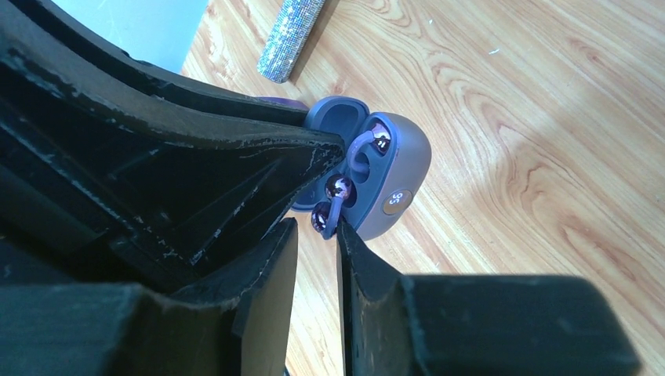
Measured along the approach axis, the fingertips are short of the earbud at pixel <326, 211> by 0.7 cm.
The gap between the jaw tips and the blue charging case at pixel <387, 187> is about 3.6 cm.
